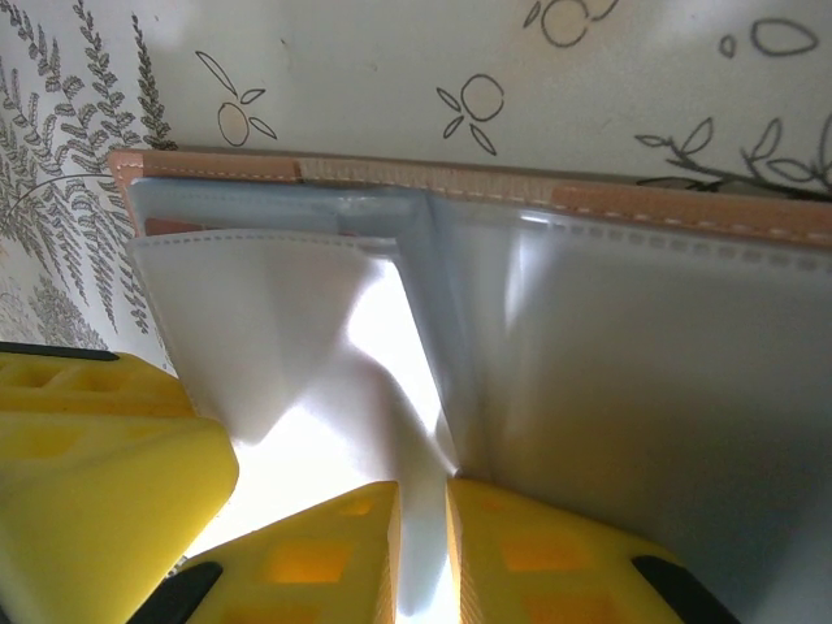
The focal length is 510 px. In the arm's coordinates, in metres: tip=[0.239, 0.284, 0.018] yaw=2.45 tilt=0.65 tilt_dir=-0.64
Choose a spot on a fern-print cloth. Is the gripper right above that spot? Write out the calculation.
Fern-print cloth: pixel (706, 96)
Going straight down, the gripper lands at: (426, 505)
Error right in the picture ≈ 0.030 m
Error up in the picture ≈ 0.070 m
Picture right, in the arm's axes = (cos(yaw), sin(yaw)) = (cos(2.45), sin(2.45)) = (-0.770, 0.638)
Picture up, in the arm's axes = (-sin(yaw), cos(yaw)) = (-0.638, -0.770)
Move = error right · picture right + error up · picture up = 0.030 · (-0.770, 0.638) + 0.070 · (-0.638, -0.770) = (-0.068, -0.035) m
Target = tip + move = (0.239, 0.284) + (-0.068, -0.035) = (0.171, 0.249) m
Distance to move = √((-0.068)² + (-0.035)²) = 0.076 m
Lined up (within 0.02 m)? 0.076 ≥ 0.02, so no
